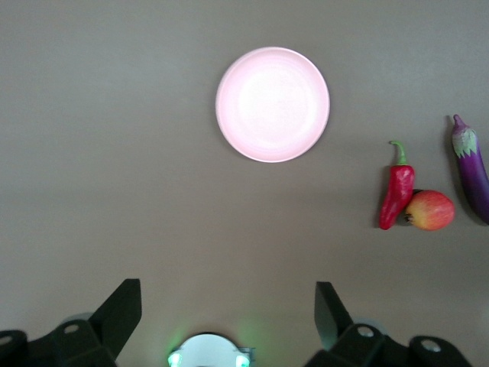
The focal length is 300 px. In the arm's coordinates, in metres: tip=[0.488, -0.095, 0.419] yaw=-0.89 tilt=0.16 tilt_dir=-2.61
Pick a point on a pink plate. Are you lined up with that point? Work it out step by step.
Pink plate: pixel (272, 99)
Going straight down, the gripper lands at: (246, 165)
Gap right in the image ≈ 0.049 m
Gap up in the image ≈ 0.122 m
Image right, in the arm's axes = (cos(yaw), sin(yaw)) = (cos(-0.89), sin(-0.89)) = (0.629, -0.777)
Image up, in the arm's axes = (-sin(yaw), cos(yaw)) = (0.777, 0.629)
Move = gap right × image right + gap up × image up = 0.049 × (0.629, -0.777) + 0.122 × (0.777, 0.629) = (0.126, 0.039) m
New position = tip + move = (0.488, -0.095) + (0.126, 0.039) = (0.614, -0.056) m
Length of the move = √(0.126² + 0.039²) = 0.132 m
Lined up (within 0.02 m)? 0.132 ≥ 0.02, so no
